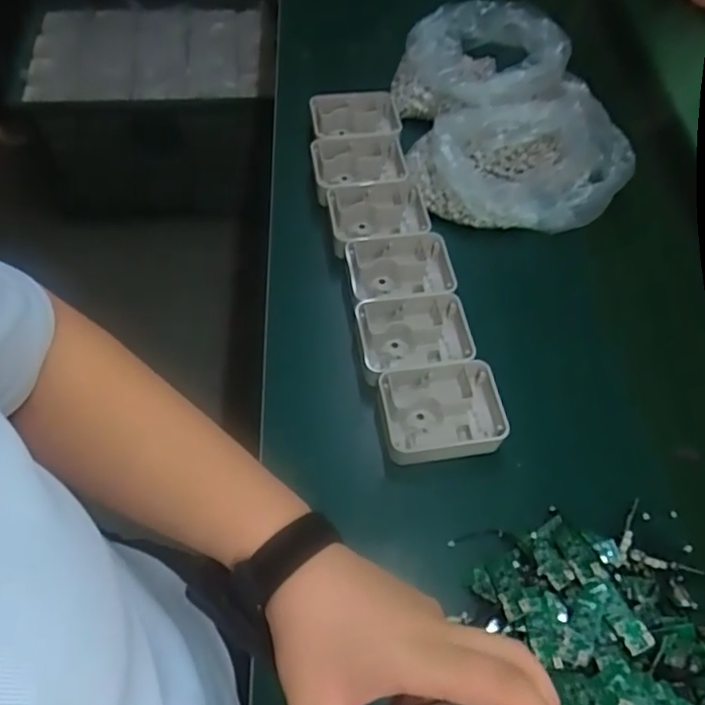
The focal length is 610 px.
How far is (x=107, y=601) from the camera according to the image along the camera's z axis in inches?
9.46

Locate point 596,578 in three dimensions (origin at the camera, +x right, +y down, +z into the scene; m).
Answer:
(0.221, 0.205, 0.549)

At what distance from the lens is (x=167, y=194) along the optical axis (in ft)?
5.351

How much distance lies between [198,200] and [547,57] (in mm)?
1060

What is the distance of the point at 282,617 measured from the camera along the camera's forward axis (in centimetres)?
30.7

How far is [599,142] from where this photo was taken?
79.4cm

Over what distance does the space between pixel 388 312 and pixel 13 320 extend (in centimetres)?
47.1

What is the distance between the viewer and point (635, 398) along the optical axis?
71.4cm

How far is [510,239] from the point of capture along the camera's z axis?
0.803 m

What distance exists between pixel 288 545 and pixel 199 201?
1.462 m

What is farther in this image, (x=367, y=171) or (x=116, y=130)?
(x=116, y=130)

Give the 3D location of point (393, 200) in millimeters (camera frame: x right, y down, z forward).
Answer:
(55, -203, 811)

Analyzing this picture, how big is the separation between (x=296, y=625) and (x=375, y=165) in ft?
2.168

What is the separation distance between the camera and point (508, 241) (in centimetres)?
80.4

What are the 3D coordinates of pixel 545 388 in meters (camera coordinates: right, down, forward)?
(0.240, 0.045, 0.754)

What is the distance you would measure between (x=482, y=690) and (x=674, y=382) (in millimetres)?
533

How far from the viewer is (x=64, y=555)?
22.2 centimetres

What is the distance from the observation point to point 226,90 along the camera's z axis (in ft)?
4.581

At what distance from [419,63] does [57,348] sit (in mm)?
777

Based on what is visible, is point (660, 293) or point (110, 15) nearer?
point (660, 293)

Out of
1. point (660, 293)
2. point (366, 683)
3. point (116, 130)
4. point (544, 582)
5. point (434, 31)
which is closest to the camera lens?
point (366, 683)

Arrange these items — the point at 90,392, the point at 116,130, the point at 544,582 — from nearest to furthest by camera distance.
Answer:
the point at 90,392 → the point at 544,582 → the point at 116,130

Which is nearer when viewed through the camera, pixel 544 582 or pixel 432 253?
pixel 544 582
